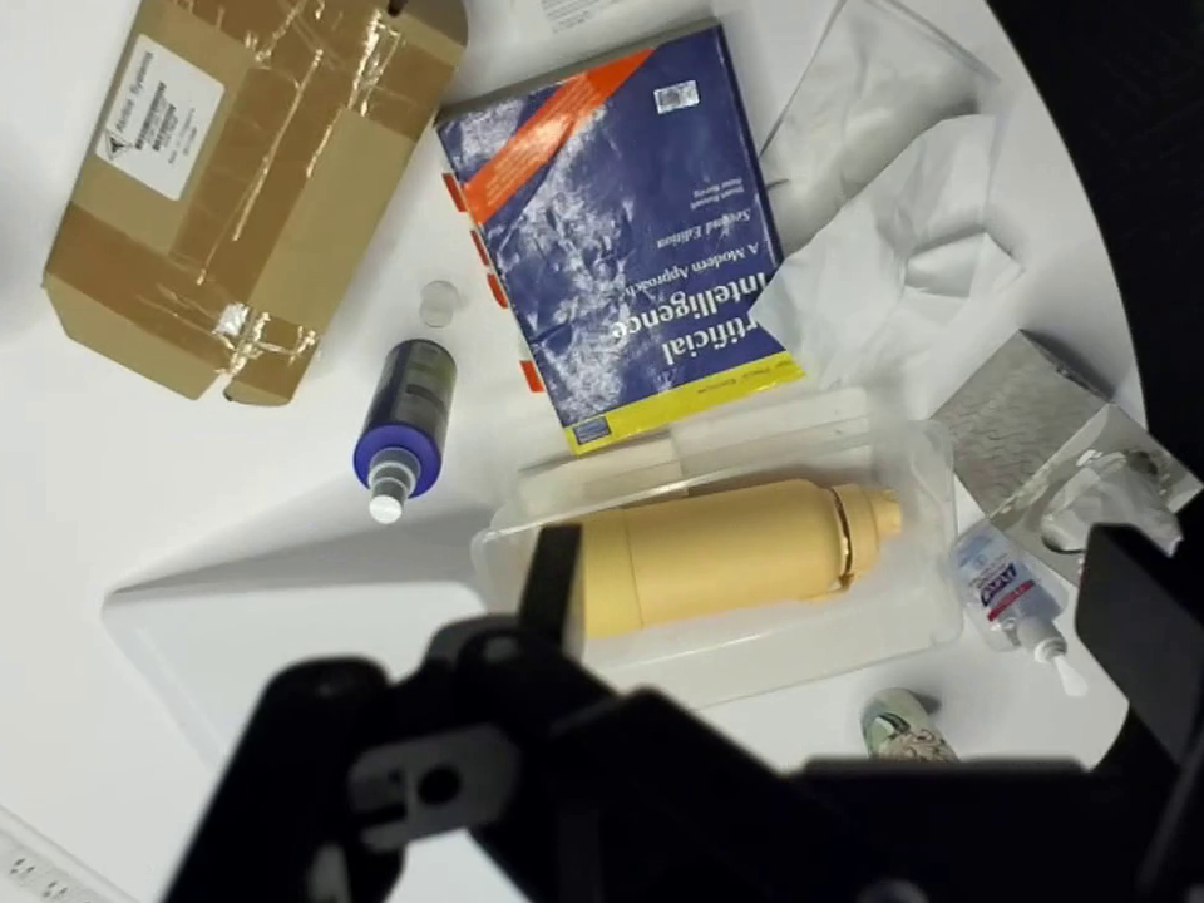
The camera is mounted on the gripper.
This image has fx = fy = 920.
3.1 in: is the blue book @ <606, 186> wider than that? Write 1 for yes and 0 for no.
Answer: 1
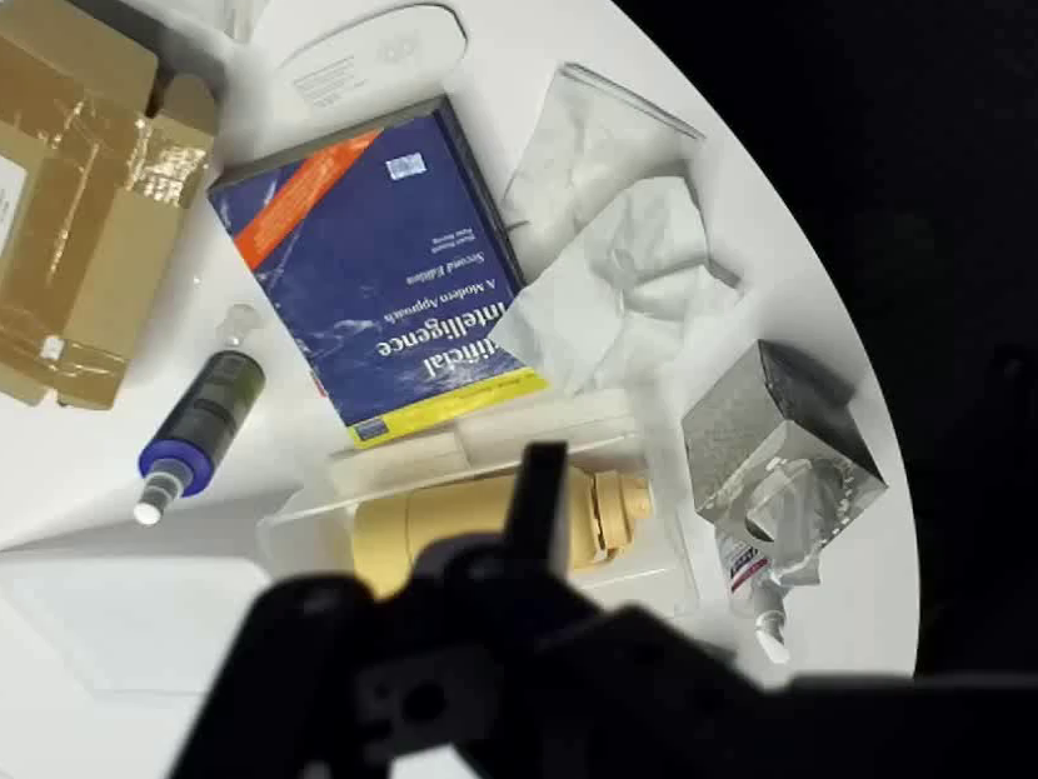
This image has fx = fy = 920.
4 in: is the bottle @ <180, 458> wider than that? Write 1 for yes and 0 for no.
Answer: 0
